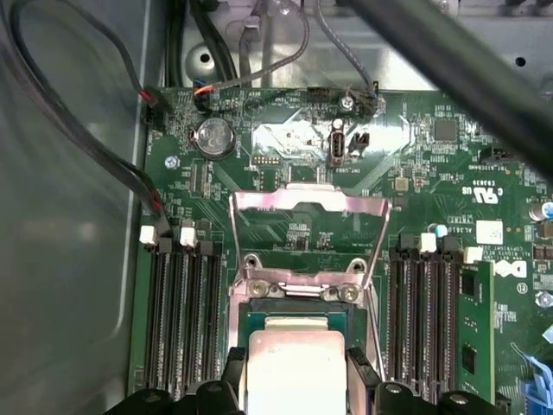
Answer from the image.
distance from pixel [364, 232] to the green circuit board seen at [415, 173] (inches): 1.6
greater camera distance (the green circuit board seen at [415, 173], pixel [66, 315]): green circuit board seen at [415, 173]
true distance pixel [66, 315] to pixel [533, 322] (inches): 8.5
pixel [98, 355]-pixel [137, 108] closer to camera: pixel [98, 355]
distance camera to pixel [364, 232] (inches): 7.0
